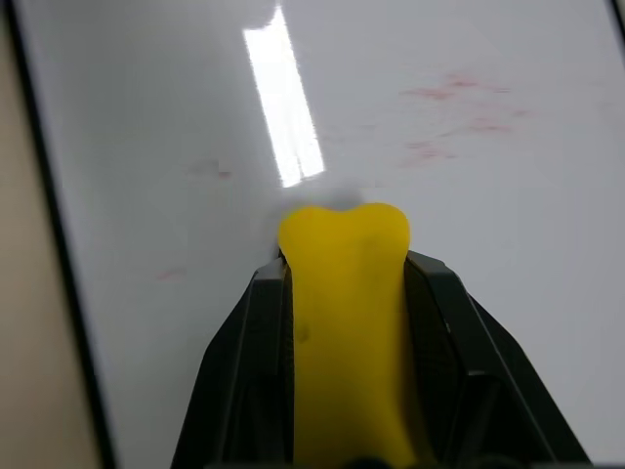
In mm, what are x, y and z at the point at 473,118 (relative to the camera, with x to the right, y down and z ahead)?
(54, -38, 125)

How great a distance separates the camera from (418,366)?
0.259 feet

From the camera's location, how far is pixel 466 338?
65 millimetres

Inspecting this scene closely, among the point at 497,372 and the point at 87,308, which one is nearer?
the point at 497,372

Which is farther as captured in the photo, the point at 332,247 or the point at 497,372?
the point at 332,247

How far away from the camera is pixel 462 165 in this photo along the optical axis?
12.3 centimetres

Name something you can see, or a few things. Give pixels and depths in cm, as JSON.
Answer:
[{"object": "yellow eraser", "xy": [347, 321], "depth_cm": 8.5}]

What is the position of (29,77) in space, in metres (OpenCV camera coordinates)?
(-0.072, -0.041, 0.099)

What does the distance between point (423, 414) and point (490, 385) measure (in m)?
0.021

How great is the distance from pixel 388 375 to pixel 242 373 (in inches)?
1.36

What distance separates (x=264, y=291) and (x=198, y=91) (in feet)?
0.210

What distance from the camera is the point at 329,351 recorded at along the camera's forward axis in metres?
0.082

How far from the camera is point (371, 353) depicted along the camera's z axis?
3.24 inches

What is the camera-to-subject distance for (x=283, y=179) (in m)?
0.111

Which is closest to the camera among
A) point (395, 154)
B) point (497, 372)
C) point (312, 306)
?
point (497, 372)

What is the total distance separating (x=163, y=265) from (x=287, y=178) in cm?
4.2

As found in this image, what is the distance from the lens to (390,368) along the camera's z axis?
0.081 m

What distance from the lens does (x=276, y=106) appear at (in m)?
0.112
